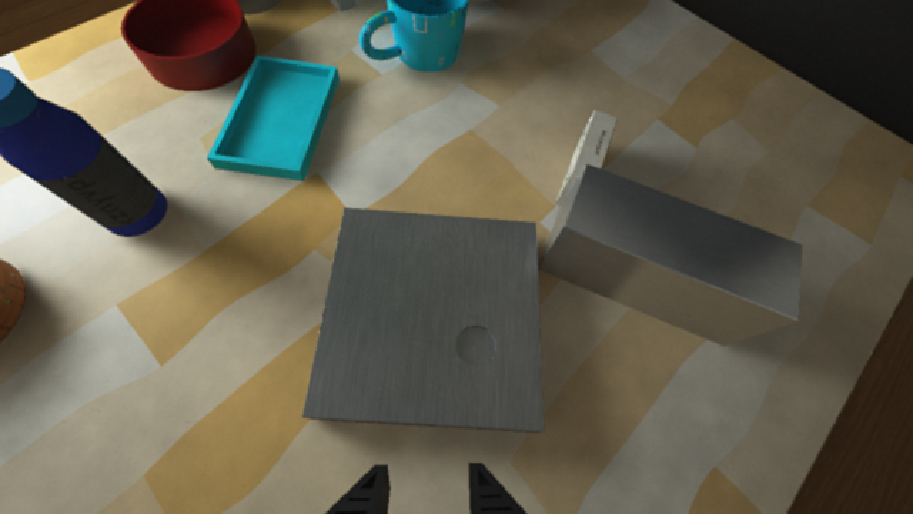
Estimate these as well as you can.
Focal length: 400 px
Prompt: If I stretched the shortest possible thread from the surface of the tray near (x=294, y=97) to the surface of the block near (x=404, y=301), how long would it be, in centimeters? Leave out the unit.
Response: 5.7

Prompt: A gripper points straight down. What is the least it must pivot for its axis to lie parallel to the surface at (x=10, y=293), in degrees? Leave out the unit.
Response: 0

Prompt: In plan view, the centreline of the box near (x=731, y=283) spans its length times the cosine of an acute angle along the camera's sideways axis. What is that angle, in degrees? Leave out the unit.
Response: 23

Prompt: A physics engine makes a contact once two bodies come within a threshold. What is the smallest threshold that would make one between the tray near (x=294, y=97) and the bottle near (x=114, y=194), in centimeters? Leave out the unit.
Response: 4.2

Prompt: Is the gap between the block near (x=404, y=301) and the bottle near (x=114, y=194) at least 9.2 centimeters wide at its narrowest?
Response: yes

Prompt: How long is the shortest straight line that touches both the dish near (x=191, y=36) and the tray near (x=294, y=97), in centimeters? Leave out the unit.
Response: 1.1

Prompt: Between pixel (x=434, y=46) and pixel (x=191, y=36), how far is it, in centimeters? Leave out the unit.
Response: 23.9

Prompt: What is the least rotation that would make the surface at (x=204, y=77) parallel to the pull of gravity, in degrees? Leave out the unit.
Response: 2

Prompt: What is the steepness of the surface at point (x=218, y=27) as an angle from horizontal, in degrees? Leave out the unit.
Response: 0

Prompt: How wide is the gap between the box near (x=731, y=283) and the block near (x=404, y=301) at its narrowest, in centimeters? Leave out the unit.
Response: 0.5

